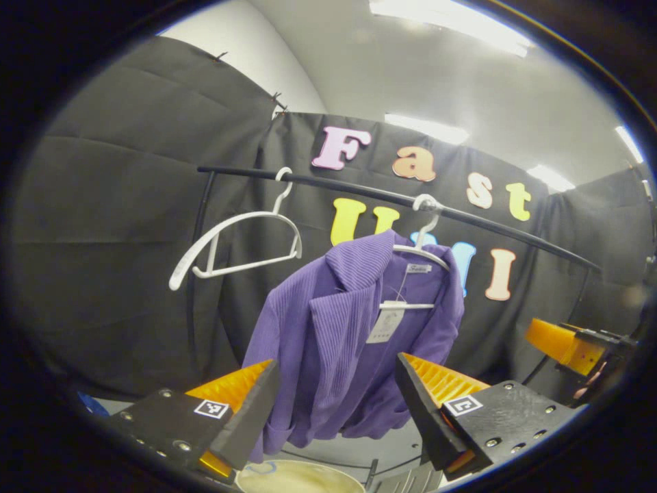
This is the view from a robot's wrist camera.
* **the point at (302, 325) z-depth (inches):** 8.7
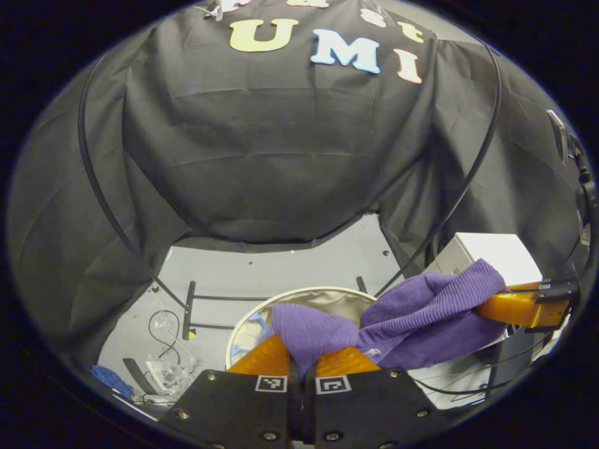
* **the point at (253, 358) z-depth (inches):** 3.3
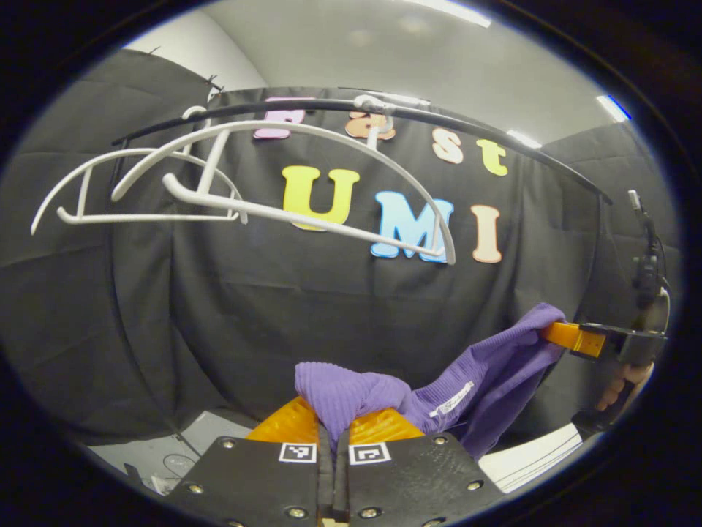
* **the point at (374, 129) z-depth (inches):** 8.5
